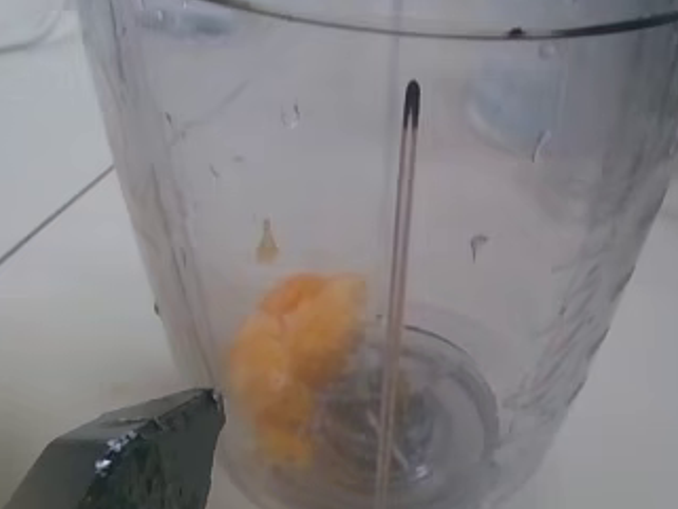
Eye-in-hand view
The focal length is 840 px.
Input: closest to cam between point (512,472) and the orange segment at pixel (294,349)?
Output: orange segment at pixel (294,349)
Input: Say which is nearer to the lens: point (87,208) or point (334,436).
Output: point (334,436)
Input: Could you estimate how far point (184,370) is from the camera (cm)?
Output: 20.1
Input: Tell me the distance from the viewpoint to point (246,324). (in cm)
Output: 17.0
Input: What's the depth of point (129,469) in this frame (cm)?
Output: 7.3
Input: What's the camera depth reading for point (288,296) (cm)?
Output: 15.9
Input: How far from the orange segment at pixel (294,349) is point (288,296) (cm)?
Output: 1.6
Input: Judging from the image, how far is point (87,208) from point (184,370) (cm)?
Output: 17.7
